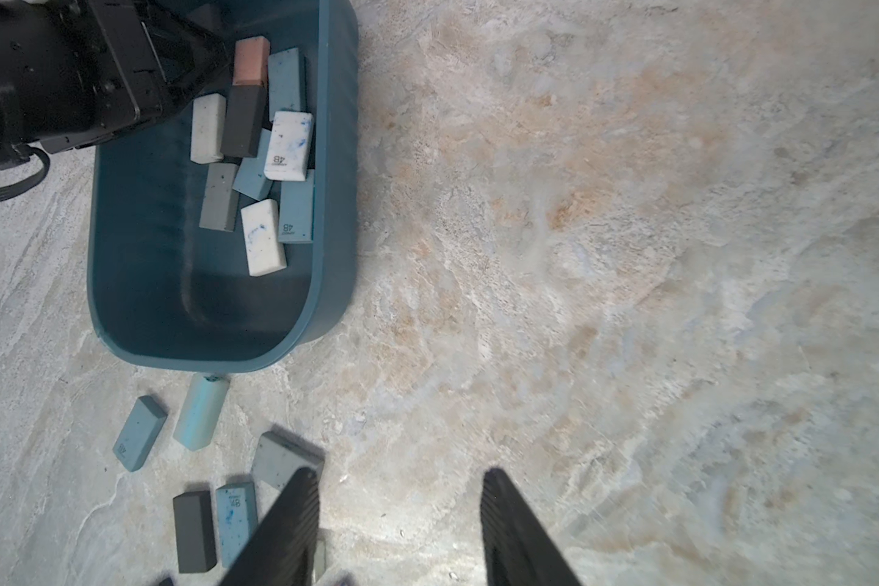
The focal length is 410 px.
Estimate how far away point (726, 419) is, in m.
0.192
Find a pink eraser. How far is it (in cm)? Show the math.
Position in the image: (252, 50)
Edge pixels: (250, 84), (252, 38)
Size in pixels = sqrt((252 - 250)^2 + (84 - 38)^2) = 46 px
Physical size ≈ 3.2 cm
Distance from the camera = focal length * physical size / size in pixels = 410 * 3.2 / 46 = 28.5 cm
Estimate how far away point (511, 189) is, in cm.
23.6
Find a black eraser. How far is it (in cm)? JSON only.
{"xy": [191, 505], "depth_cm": 27.5}
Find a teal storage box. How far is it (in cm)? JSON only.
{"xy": [182, 312], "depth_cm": 29.1}
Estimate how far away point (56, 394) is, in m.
0.345
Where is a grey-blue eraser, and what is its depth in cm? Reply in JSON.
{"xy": [146, 419], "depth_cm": 29.6}
